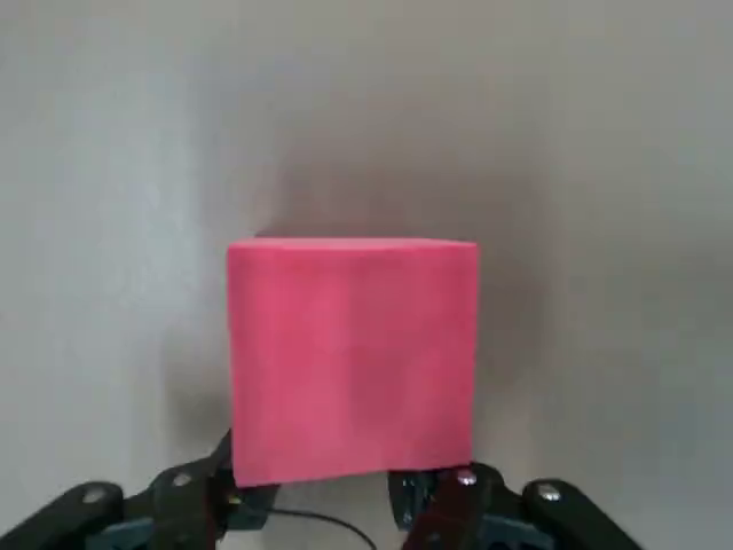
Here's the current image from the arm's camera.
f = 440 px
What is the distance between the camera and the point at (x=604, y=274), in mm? Somewhere near 182 millimetres.
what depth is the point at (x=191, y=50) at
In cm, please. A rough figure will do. Estimated at 15 centimetres.
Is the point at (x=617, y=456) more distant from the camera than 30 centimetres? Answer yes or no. no
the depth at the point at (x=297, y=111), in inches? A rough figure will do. The depth is 6 inches.
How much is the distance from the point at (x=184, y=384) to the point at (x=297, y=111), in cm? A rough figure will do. Estimated: 10 centimetres.
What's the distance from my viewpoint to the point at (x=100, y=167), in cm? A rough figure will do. Roughly 15 centimetres.
